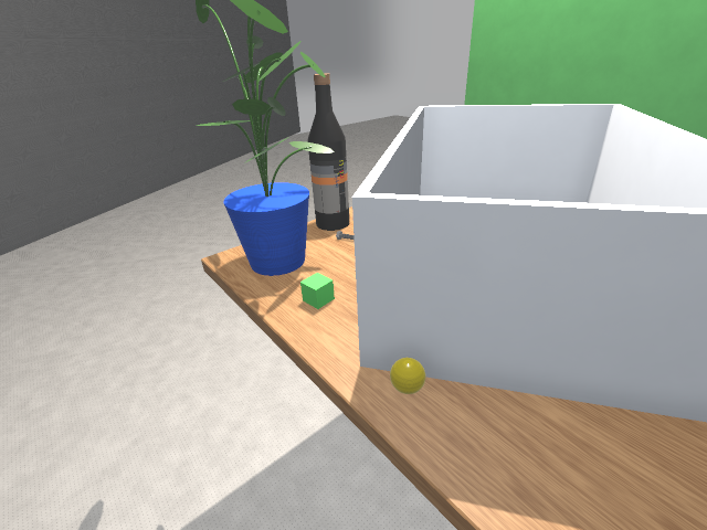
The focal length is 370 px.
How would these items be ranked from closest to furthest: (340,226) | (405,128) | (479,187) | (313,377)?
(313,377), (405,128), (340,226), (479,187)

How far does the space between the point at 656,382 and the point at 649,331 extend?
0.066m

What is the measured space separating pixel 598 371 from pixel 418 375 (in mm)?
180

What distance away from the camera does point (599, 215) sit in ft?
0.996

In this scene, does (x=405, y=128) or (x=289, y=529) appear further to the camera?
(x=289, y=529)

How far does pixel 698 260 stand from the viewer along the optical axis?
0.988 feet

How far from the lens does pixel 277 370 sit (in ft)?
4.685

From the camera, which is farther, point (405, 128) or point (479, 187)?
point (479, 187)

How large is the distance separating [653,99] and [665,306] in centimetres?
65.5

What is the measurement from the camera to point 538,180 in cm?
85.1

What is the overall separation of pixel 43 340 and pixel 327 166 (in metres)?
1.681

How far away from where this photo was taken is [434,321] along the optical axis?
1.307 feet

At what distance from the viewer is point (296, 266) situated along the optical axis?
26.29 inches

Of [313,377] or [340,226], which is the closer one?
[313,377]

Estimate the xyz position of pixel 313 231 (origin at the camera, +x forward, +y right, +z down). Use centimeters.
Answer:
(81.0, -8.8, -7.3)

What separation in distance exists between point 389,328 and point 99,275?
2.253m

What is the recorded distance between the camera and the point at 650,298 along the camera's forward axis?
327 mm

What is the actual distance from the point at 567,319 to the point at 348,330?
0.887ft

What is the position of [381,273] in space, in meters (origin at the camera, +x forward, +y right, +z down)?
(0.385, 0.029, 0.009)

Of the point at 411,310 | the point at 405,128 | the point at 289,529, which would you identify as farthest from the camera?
the point at 289,529

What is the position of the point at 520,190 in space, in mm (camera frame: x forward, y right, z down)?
(872, 392, -175)

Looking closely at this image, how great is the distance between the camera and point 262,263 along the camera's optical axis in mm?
641

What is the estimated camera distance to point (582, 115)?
0.767 meters
